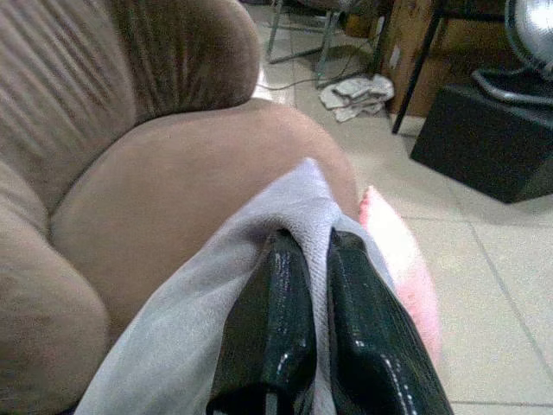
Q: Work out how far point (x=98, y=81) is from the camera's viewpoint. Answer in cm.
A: about 64.9 cm
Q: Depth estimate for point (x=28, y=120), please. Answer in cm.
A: about 52.1 cm
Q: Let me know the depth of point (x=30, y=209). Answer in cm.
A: about 49.0 cm
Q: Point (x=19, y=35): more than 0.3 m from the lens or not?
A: yes
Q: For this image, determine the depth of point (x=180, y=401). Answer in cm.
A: about 9.1 cm
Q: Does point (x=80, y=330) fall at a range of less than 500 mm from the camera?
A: yes
